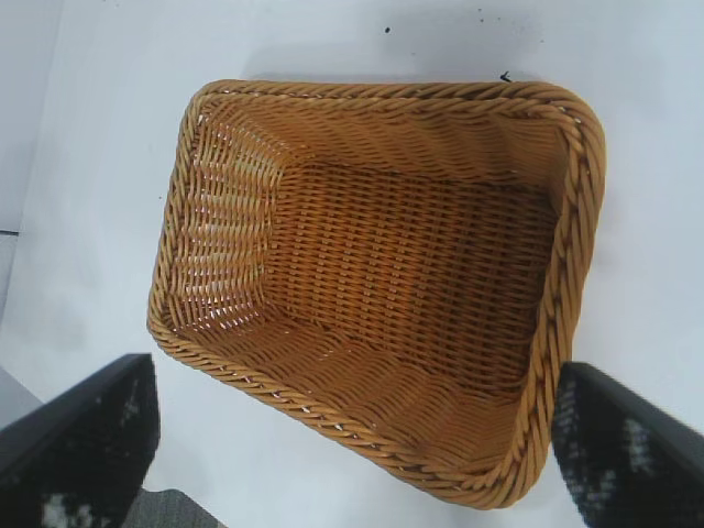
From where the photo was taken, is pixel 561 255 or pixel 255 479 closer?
pixel 561 255

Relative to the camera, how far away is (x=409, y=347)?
1.171ft

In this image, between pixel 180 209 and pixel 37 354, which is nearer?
pixel 180 209

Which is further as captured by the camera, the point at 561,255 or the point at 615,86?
the point at 615,86

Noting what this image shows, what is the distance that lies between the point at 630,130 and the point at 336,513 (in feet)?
0.98

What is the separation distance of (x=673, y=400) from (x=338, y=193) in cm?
23.8

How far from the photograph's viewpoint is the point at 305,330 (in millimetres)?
400

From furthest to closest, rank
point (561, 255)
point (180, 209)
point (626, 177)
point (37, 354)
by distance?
1. point (37, 354)
2. point (180, 209)
3. point (626, 177)
4. point (561, 255)

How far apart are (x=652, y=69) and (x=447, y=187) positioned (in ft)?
0.41

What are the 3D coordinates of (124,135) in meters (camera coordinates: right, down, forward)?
(-0.232, -0.116, 0.571)

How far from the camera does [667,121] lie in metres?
0.29

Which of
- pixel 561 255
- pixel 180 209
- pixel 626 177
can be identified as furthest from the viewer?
pixel 180 209

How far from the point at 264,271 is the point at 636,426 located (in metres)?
0.36

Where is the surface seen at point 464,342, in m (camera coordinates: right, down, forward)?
(0.065, 0.055, 0.339)

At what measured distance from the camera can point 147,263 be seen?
1.731 feet

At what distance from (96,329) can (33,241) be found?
0.537 ft

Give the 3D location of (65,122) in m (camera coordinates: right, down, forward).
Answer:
(-0.325, -0.145, 0.638)

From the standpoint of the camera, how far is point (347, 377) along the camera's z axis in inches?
13.35

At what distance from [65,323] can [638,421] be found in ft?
2.00

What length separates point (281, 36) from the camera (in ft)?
1.51

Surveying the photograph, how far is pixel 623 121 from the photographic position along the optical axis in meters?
0.31

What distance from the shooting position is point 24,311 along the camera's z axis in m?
0.64

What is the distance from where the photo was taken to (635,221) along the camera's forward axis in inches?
11.71
